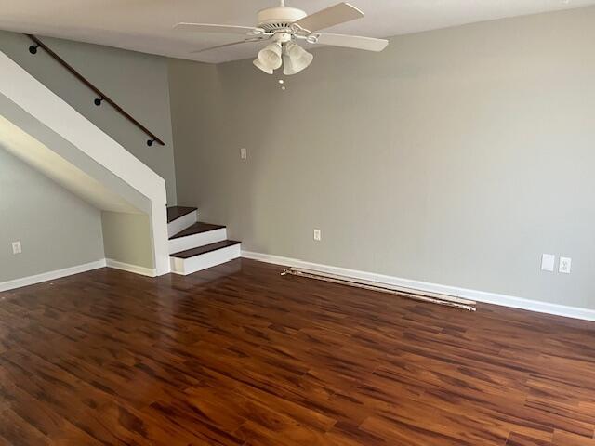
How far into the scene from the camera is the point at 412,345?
293 centimetres

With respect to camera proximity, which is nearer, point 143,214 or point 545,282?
point 545,282

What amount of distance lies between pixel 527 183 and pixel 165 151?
405cm

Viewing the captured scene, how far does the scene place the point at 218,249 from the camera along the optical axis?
4.92 metres

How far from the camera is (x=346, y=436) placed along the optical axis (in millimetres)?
2033

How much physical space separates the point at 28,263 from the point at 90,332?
1664 millimetres

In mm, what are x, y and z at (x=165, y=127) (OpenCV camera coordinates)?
(-1614, -1169, 5422)

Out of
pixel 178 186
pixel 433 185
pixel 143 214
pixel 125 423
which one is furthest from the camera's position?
pixel 178 186

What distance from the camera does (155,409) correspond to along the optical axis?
7.43ft

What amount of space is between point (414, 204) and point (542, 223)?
3.31 feet

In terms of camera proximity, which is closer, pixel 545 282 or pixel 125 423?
pixel 125 423

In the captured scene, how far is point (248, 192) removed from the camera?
5.08 m

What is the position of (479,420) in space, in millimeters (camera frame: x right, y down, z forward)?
(878, 954, 2135)

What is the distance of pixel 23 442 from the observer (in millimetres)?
2020

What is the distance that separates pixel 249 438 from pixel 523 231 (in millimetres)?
2570

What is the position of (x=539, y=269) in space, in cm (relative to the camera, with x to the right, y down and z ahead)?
(185, 36, 338)

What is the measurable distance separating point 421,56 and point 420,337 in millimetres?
2266

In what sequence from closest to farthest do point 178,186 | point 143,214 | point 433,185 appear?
1. point 433,185
2. point 143,214
3. point 178,186

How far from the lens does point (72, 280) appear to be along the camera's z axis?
450cm

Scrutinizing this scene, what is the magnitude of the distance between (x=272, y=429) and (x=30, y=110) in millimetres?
2837

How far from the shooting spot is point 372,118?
4.01 meters

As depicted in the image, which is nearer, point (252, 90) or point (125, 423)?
point (125, 423)

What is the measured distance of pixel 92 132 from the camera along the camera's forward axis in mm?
3705
